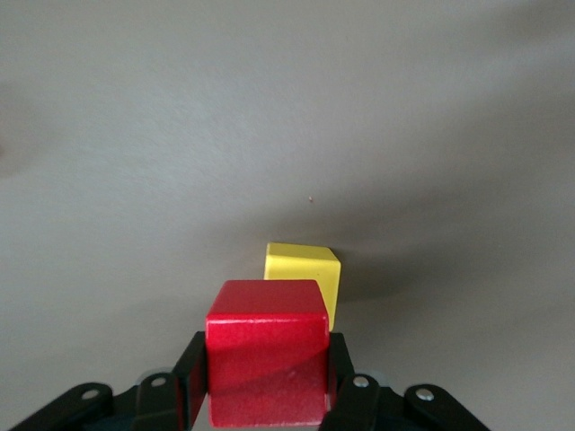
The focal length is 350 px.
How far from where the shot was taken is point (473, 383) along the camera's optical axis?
301 mm

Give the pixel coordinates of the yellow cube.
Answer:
[305, 274]

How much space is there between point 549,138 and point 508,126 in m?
0.036

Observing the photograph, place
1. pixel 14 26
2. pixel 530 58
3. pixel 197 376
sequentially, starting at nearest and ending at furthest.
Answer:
1. pixel 197 376
2. pixel 14 26
3. pixel 530 58

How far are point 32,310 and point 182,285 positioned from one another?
12.0cm

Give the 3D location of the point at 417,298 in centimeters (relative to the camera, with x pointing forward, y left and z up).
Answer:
(28.9, -10.6, -6.6)

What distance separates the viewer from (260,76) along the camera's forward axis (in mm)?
261

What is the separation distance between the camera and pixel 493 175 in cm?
28.0

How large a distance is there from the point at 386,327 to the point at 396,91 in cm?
19.1

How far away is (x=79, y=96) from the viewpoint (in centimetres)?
25.7

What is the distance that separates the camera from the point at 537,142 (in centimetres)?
27.8

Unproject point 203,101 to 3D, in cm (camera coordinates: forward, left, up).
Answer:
(26.1, 6.5, 8.8)

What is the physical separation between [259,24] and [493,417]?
15.06 inches

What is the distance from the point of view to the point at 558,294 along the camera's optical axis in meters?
0.295

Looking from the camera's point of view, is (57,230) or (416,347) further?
(416,347)

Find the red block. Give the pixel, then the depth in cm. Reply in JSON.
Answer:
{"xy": [267, 351], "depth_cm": 14.0}

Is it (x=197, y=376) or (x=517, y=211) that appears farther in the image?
(x=517, y=211)

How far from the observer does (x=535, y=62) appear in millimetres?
271

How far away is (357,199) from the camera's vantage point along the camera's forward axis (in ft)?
0.906
